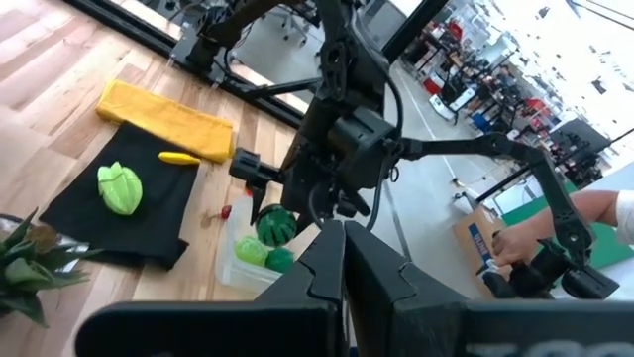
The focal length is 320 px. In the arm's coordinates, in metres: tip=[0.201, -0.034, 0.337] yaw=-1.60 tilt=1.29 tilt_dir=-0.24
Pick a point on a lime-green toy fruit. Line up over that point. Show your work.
Lime-green toy fruit: pixel (120, 182)
Going straight down, the gripper lands: below the image
Offset right in the image: about -0.113 m
Offset up in the image: about 0.254 m
Image right, in the arm's axes = (cos(yaw), sin(yaw)) = (cos(-1.60), sin(-1.60)) = (-0.029, -1.000)
Image up, in the arm's axes = (-sin(yaw), cos(yaw)) = (1.000, -0.029)
Move = offset right * image right + offset up * image up = -0.113 * (-0.029, -1.000) + 0.254 * (1.000, -0.029) = (0.257, 0.106) m
Goal = tip + move = (0.201, -0.034) + (0.257, 0.106) = (0.458, 0.072) m
Length of the move = sqrt(0.257^2 + 0.106^2) = 0.278 m
Lined up already (within 0.02 m)? 0.278 >= 0.02, so no
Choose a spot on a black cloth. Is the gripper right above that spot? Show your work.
Black cloth: pixel (137, 237)
Going straight down, the gripper lands: below the image
Offset right in the image: about -0.062 m
Offset up in the image: about 0.203 m
Image right, in the arm's axes = (cos(yaw), sin(yaw)) = (cos(-1.60), sin(-1.60)) = (-0.029, -1.000)
Image up, in the arm's axes = (-sin(yaw), cos(yaw)) = (1.000, -0.029)
Move = offset right * image right + offset up * image up = -0.062 * (-0.029, -1.000) + 0.203 * (1.000, -0.029) = (0.205, 0.056) m
Goal = tip + move = (0.201, -0.034) + (0.205, 0.056) = (0.406, 0.022) m
Length of the move = sqrt(0.205^2 + 0.056^2) = 0.213 m
Lined up (within 0.02 m)? 0.213 >= 0.02, so no
